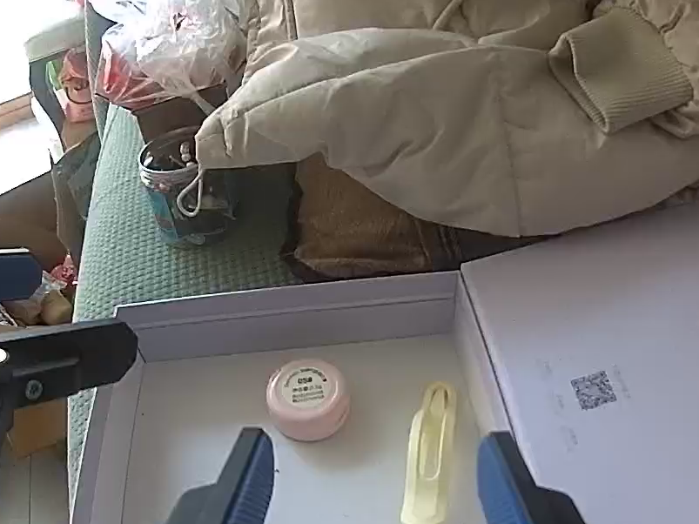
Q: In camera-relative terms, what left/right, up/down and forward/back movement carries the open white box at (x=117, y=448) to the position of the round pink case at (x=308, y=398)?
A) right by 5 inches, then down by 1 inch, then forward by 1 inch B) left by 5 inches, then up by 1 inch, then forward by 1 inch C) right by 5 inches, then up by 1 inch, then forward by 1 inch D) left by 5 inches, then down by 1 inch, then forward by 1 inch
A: C)
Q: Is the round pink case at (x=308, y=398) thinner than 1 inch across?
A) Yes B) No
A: B)
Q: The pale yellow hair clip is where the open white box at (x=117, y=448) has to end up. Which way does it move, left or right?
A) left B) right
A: B)
